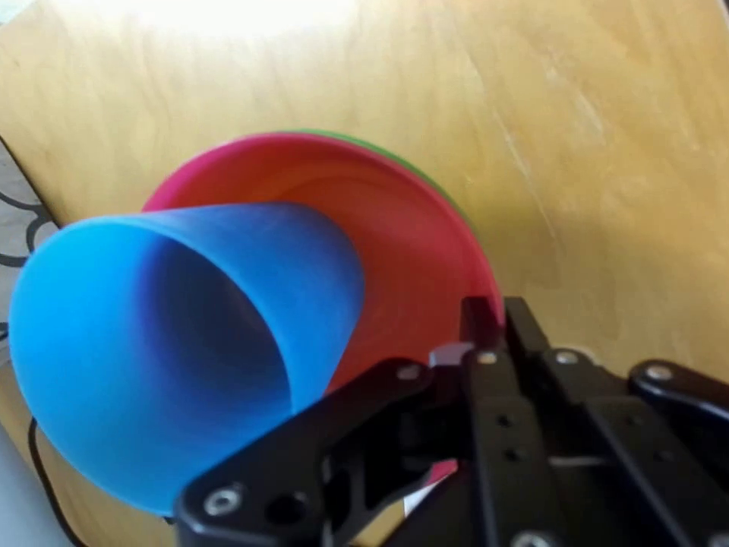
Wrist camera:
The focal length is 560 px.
I need to know which of point (x=503, y=28) and point (x=23, y=49) is farther from the camera. Tell me briefly.
My answer is point (x=23, y=49).
depth from camera for the pink bowl at pixel (x=417, y=265)
No need to be exact. Tell me briefly.
201 millimeters or so.
camera to point (x=229, y=483) distance pls
No need to be exact. Tell me briefly.
Maybe 89 millimeters.
What's the range from the camera to point (x=17, y=88)? No need to be exact. Tell me briefly.
Its depth is about 324 millimeters.
Is distance camera to point (x=374, y=219) smaller than 500 millimeters?
yes
Point (x=452, y=324) is how far from the camera? No need to be exact. Tell me briefly.
The depth is 201 millimeters.
How far are the pink bowl at pixel (x=417, y=265) and point (x=651, y=135) from each other? No need to be exact. Tell me briefly.
It comes to 114 millimeters.
